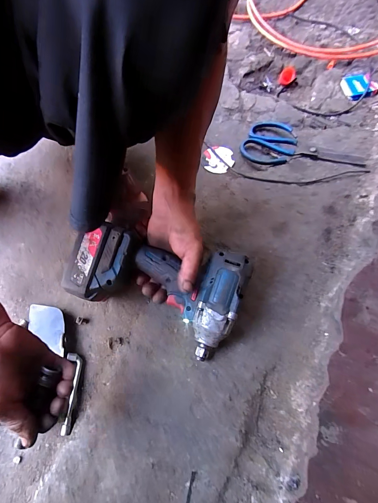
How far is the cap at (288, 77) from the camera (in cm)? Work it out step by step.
Opposite edges: (287, 66), (287, 86)
Physical size parallel to the image plane ≈ 5.0 cm
Size in pixels = 86 − 66 = 20 px
Focal length ≈ 280 px
Distance = focal length × physical size ÷ size in pixels = 280 × 5.0 ÷ 20 = 70.0 cm
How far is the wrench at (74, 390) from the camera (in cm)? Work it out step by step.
Opposite edges: (76, 353), (68, 435)
Physical size parallel to the image plane ≈ 11.8 cm
Size in pixels = √((76 − 68)² + (435 − 353)²) = 82 px
Distance = focal length × physical size ÷ size in pixels = 280 × 11.8 ÷ 82 = 40.3 cm
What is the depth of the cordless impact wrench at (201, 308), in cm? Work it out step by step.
Opposite edges: (72, 250), (238, 312)
Physical size parallel to the image plane ≈ 25.6 cm
Size in pixels = √((238 − 72)² + (312 − 250)²) = 177 px
Distance = focal length × physical size ÷ size in pixels = 280 × 25.6 ÷ 177 = 40.5 cm
